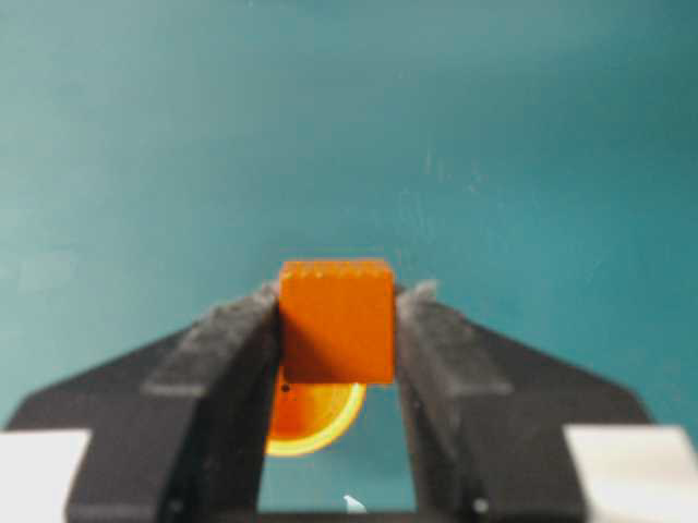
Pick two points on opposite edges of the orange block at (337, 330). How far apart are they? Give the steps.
Real size ≈ 2.4 cm
Opposite edges: (337, 260), (337, 382)
Size in the image = 382 - 260 = 122 px
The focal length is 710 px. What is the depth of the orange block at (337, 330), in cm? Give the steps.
Distance = focal length × real size / size in the image = 710 × 2.4 / 122 = 14.0 cm
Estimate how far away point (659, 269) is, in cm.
33.9
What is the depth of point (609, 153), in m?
0.349
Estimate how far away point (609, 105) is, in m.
0.354
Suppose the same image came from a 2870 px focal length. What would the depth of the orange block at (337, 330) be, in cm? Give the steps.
Distance = focal length × real size / size in the image = 2870 × 2.4 / 122 = 56.5 cm
